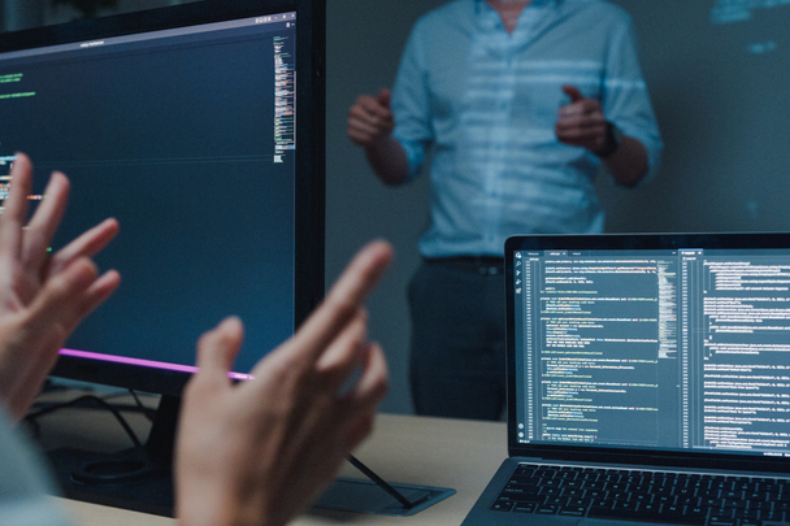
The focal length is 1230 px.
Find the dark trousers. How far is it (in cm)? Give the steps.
Position in the image: (458, 338)
Edge pixels: (456, 259), (460, 417)
Span in the image = √((460 - 456)² + (417 - 259)²) = 158 px
True span ≈ 40.0 cm
Distance = focal length · true span / span in the image = 1230 · 40.0 / 158 = 311.4 cm
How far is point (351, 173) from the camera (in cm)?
404.8
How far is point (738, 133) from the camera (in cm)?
318.6
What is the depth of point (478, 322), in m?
3.043
